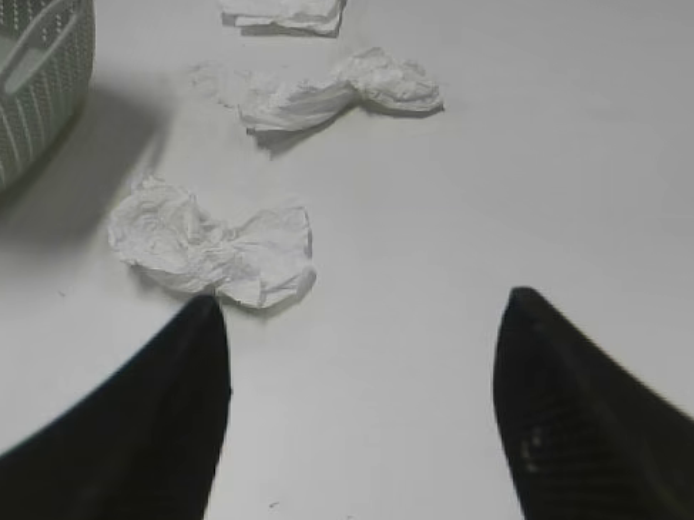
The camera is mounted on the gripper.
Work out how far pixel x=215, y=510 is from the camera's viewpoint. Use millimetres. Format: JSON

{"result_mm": 304}

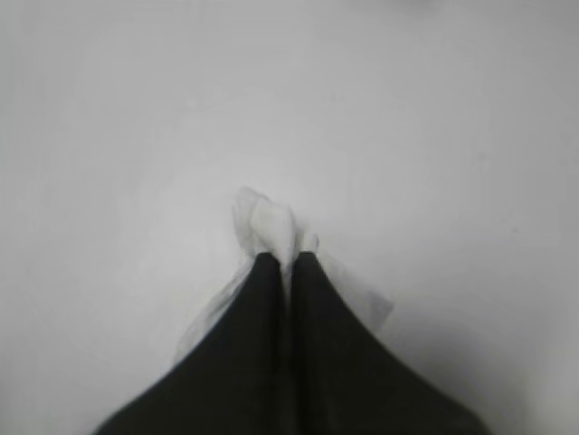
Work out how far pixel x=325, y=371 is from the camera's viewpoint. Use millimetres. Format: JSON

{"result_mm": 70}

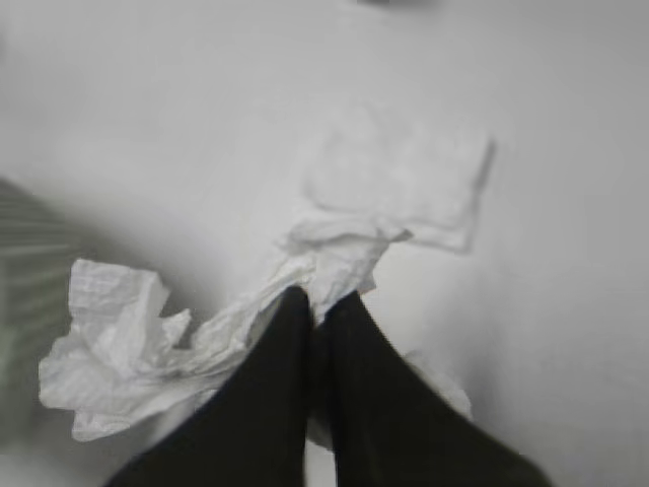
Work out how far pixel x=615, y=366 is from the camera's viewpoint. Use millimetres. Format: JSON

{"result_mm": 216}

